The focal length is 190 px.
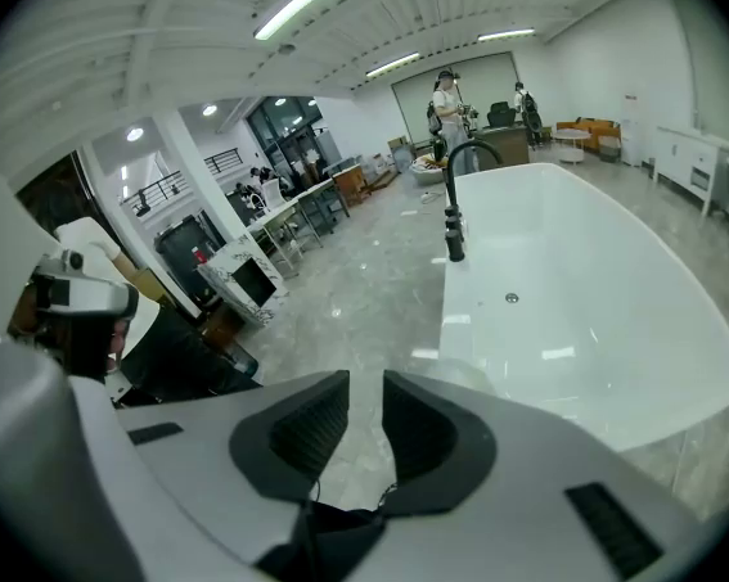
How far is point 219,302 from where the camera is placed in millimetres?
1991

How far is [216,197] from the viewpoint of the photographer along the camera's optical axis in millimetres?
1699

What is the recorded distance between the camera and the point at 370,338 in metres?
1.19

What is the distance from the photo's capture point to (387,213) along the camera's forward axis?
2780 millimetres

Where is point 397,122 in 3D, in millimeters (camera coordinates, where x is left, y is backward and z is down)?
(-980, -4487, -4909)

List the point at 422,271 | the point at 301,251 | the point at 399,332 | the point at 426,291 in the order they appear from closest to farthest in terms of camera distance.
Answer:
the point at 399,332, the point at 426,291, the point at 422,271, the point at 301,251

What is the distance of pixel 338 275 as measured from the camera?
1.96 metres

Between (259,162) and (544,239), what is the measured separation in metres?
10.06

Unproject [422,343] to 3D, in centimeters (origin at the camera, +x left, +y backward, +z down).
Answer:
(-31.3, -102.3, 28.9)

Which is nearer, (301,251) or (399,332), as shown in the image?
(399,332)

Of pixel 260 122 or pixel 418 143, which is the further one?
pixel 260 122

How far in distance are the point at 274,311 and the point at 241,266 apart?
562 mm

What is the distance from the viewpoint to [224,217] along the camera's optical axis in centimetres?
180.2

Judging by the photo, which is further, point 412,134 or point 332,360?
point 412,134

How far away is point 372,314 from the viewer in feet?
4.43

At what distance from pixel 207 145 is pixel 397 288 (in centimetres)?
1005.5

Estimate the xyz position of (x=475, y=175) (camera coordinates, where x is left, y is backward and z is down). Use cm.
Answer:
(-73.2, -105.2, -75.5)

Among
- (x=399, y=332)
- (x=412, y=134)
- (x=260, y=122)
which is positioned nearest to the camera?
(x=399, y=332)

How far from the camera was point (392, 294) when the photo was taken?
4.626 feet

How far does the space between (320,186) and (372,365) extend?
2.88 metres

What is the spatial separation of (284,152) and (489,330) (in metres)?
8.98

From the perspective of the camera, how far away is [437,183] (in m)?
3.07

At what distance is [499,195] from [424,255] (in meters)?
0.75
